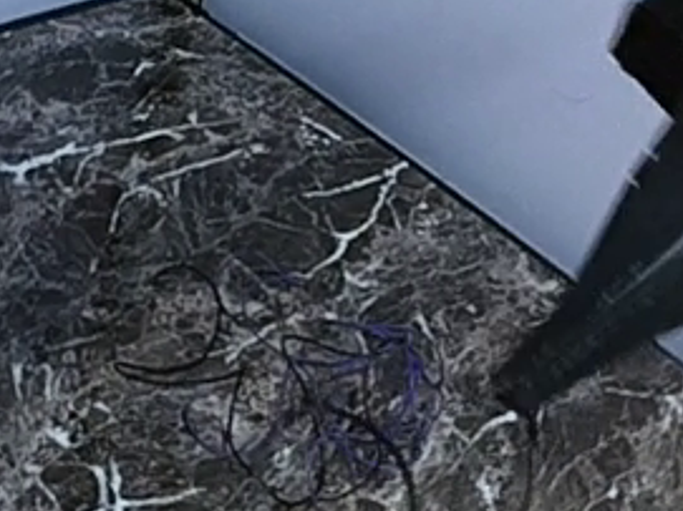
What's the distance from my viewpoint to pixel (238, 386), in centimeters?
Answer: Its depth is about 48.7 cm.
what is distance of pixel (485, 431) to the camera
Measure in centimeters.
Answer: Pixel (485, 431) sits about 52.9 cm away.
How far off is pixel (238, 328) from pixel (485, 431), in centimeters?
Answer: I get 16.6 cm.
Not the pixel distance, the real one: how far is pixel (124, 456) from pixel (238, 386), in centimeters?
Answer: Around 8.3 cm, point to point.
68 cm: is pixel (124, 456) farther than that from the camera?
Answer: no
What is the distance between the camera and pixel (6, 237), in centimeters?
Answer: Its depth is about 50.3 cm.
What's the distance from my viewpoint to pixel (238, 328), in centimeters?
Answer: It's about 52.2 cm away.
what depth is pixel (129, 318) at
Measure in centimeters.
Answer: 49.5 cm or so.
